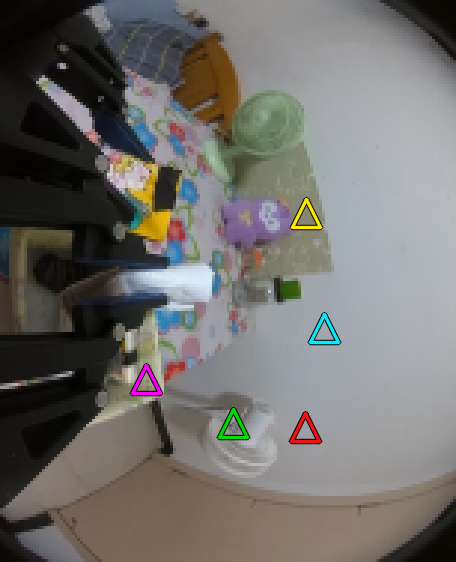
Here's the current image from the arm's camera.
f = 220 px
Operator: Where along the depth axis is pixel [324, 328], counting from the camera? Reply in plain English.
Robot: 0.614 m.
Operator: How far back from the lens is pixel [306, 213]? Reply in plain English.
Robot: Roughly 0.627 m from the viewpoint.
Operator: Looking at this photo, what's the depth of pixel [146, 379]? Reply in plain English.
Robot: It's 0.241 m away.
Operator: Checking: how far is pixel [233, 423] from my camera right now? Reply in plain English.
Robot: About 0.613 m from the camera.
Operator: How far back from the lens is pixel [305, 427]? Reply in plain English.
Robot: Around 0.636 m.
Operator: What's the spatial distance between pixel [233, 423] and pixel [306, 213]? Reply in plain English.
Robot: They're about 0.733 m apart.
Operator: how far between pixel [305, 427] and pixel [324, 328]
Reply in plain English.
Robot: Roughly 0.414 m.
